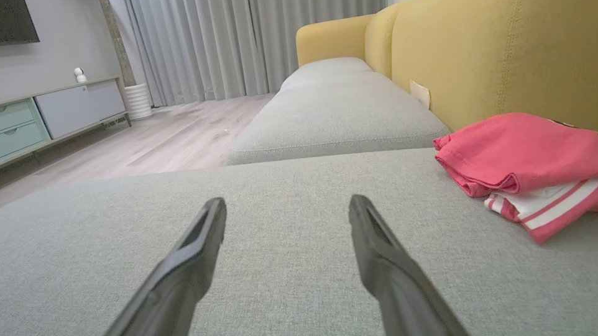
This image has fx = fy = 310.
The point at [290, 227] vs the point at [288, 259]: is the first one farther from the camera?
yes

How far away from the viewer does the point at [459, 98] sit? I need it in meters. Just the number.
0.74

Tell me how far it is between the point at [288, 259] and the point at [62, 126]. I need it in meters. Just the number.
2.71

So is the point at [54, 82] further from the camera than 1 metre, would you say?
yes

